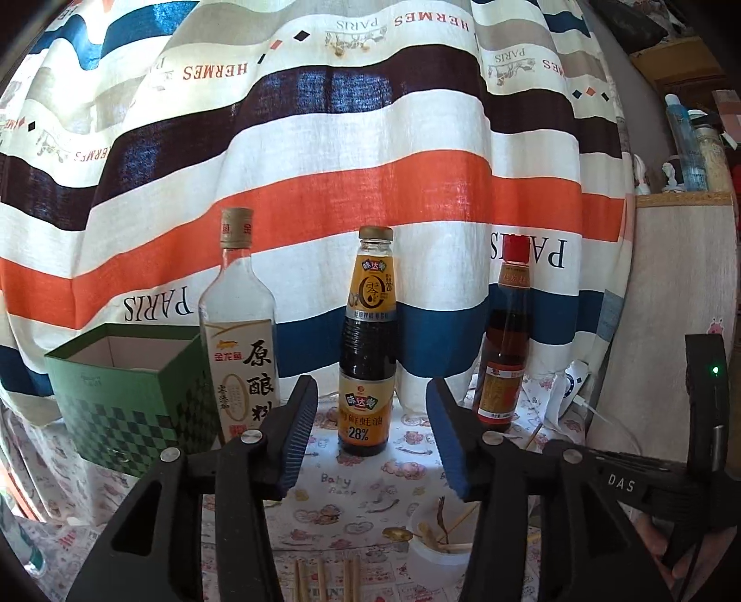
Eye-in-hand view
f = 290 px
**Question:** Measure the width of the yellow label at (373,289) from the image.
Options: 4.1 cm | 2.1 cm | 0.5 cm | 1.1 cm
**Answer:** 4.1 cm

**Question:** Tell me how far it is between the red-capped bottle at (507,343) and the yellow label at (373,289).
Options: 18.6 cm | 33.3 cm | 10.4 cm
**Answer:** 18.6 cm

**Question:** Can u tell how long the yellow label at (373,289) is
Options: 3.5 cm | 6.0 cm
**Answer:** 6.0 cm

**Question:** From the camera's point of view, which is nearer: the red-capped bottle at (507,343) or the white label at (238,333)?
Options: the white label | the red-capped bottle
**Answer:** the white label

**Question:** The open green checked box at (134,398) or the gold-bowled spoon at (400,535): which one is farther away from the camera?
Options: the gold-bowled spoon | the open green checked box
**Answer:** the gold-bowled spoon

